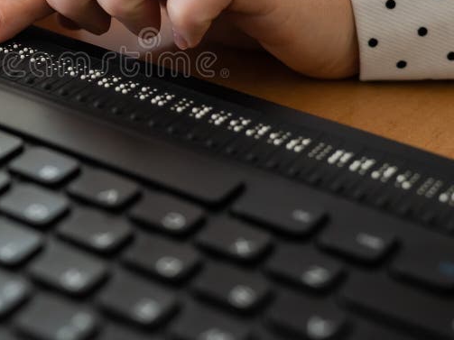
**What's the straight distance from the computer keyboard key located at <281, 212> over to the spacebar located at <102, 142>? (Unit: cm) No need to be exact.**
~4 cm

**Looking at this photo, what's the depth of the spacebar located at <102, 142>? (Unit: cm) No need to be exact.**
~27 cm

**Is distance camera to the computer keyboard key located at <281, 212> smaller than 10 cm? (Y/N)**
N

